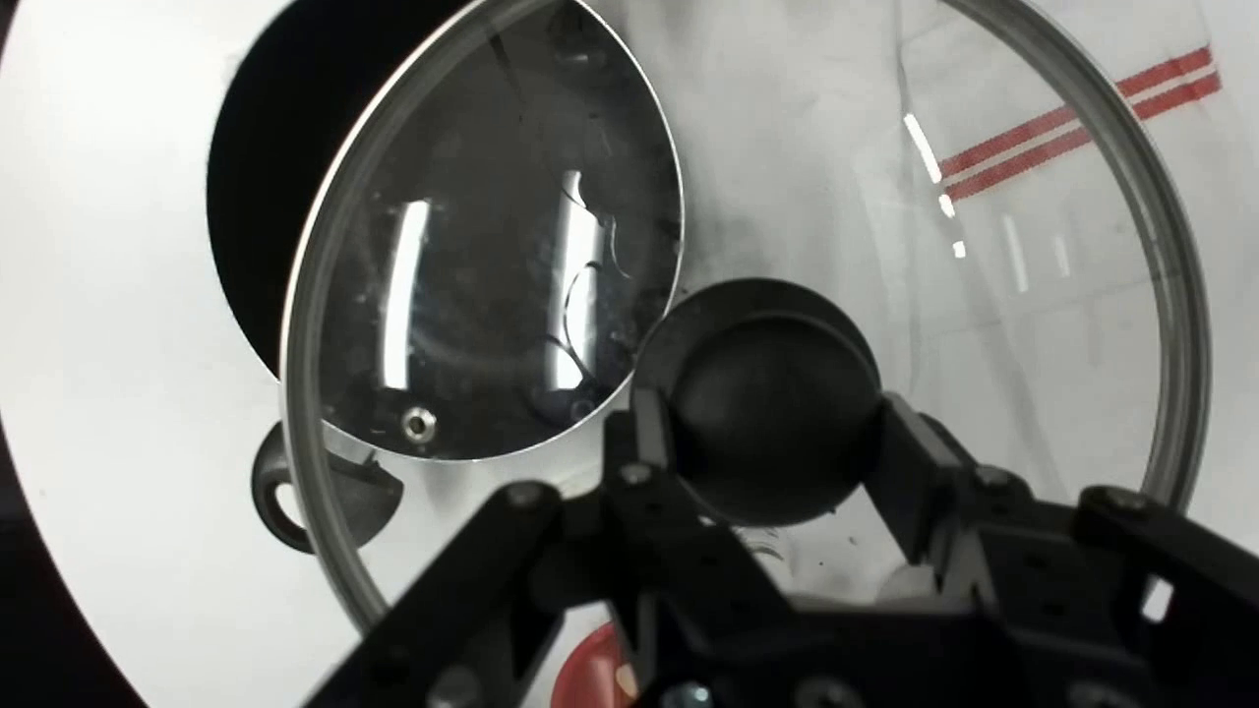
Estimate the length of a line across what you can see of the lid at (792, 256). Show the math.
Actual size ~ 25.0 cm
Opposite edges: (285, 333), (1177, 199)
Size in pixels = sqrt((1177 - 285)**2 + (333 - 199)**2) = 902 px
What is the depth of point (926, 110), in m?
0.407
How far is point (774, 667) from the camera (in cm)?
7.6
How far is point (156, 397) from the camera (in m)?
0.529
